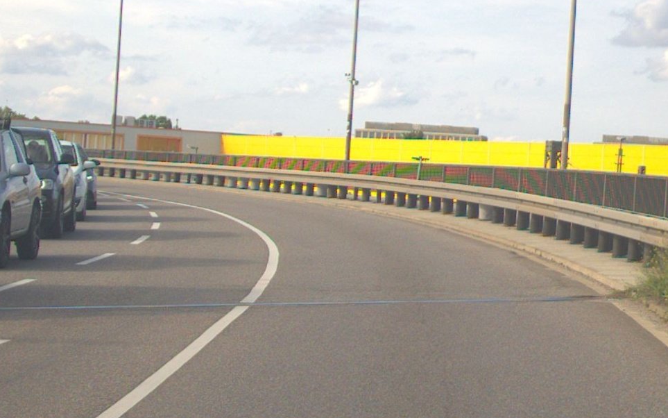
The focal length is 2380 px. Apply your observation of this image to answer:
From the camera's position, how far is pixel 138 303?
22.4 meters

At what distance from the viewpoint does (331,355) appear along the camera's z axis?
1730 centimetres

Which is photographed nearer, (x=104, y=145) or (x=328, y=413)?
(x=328, y=413)

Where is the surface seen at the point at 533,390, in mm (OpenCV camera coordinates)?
(1237, 1123, 14776)

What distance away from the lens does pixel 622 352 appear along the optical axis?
17777 millimetres

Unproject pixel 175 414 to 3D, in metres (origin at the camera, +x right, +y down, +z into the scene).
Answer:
(-0.89, 1.15, 13.50)

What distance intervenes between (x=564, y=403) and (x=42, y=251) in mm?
16393

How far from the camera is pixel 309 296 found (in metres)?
23.9

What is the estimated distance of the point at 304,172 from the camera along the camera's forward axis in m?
66.8

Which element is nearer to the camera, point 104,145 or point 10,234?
point 10,234

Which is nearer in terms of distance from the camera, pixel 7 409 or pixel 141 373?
pixel 7 409

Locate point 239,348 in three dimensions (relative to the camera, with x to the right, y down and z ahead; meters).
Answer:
(-0.70, 1.03, 17.71)

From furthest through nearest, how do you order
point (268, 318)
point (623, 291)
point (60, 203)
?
point (60, 203) → point (623, 291) → point (268, 318)

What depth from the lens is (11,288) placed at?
78.3 ft

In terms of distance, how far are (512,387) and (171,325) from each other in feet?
17.3

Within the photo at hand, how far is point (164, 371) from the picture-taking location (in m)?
15.9

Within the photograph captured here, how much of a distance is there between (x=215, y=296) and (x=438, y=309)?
2.58m

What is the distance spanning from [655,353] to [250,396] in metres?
4.46

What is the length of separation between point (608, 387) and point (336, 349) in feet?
10.3

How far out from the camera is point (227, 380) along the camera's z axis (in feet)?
50.4

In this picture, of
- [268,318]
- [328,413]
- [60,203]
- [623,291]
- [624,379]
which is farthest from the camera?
[60,203]

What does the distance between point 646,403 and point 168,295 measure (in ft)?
32.7

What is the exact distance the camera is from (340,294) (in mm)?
24225
